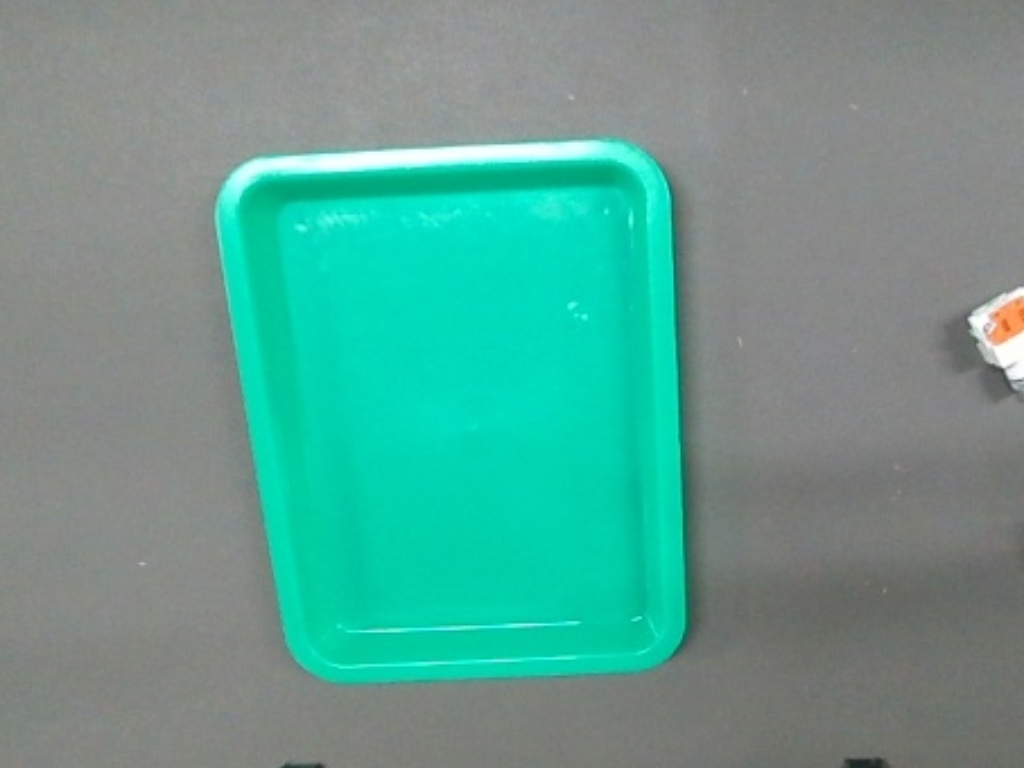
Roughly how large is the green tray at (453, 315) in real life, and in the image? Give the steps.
Real span ≈ 32.9 cm
Opposite edges: (441, 150), (465, 676)
Apparent span = √((465 - 441)² + (676 - 150)²) = 527 px
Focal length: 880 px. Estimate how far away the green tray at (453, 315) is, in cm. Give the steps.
Depth = focal length · real span / apparent span = 880 · 32.9 / 527 = 54.9 cm
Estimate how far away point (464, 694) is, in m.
0.617
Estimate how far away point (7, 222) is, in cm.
53.1
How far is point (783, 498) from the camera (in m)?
0.580
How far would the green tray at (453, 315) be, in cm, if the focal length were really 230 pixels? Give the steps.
Depth = focal length · real span / apparent span = 230 · 32.9 / 527 = 14.4 cm
